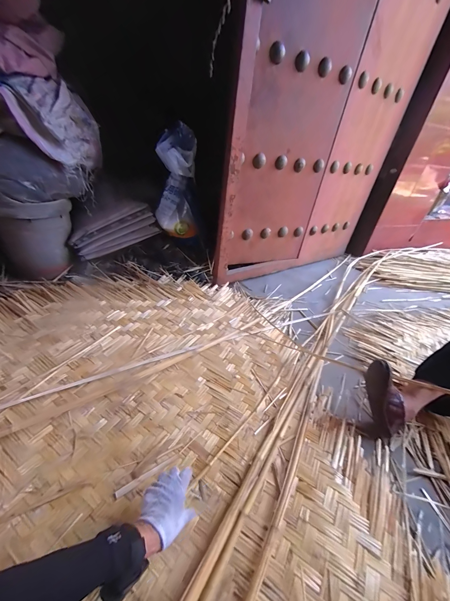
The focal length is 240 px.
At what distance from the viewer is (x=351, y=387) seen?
2.891 ft

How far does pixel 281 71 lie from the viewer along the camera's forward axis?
0.93 m

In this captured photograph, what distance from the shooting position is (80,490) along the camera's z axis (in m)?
0.53

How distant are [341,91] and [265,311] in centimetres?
100.9

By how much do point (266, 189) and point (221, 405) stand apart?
1.01 metres

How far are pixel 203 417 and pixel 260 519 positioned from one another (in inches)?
10.41

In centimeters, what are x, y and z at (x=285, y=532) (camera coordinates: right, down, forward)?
(12.9, 49.4, 51.3)

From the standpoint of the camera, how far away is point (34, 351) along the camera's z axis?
800mm

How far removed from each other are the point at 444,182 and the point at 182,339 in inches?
81.27

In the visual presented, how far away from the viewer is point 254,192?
1.18 metres

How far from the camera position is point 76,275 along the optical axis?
3.885ft

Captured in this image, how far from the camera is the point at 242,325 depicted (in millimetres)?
1027

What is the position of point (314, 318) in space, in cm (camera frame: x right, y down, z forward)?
(42.7, 8.7, 115.4)

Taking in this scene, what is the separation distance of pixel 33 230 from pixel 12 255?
17.4 cm

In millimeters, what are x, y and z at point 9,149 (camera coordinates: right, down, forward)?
(-806, -565, 903)

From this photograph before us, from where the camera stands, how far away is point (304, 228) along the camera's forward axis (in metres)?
1.44

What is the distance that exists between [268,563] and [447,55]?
6.773 ft

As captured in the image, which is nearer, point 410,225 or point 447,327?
point 447,327

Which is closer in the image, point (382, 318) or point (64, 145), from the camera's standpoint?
point (64, 145)

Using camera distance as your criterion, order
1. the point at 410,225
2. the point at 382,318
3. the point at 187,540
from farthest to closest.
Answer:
the point at 410,225 > the point at 382,318 > the point at 187,540

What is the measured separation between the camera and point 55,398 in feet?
2.27

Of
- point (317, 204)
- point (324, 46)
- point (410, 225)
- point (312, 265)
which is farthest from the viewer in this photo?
point (410, 225)

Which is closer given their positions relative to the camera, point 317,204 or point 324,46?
point 324,46
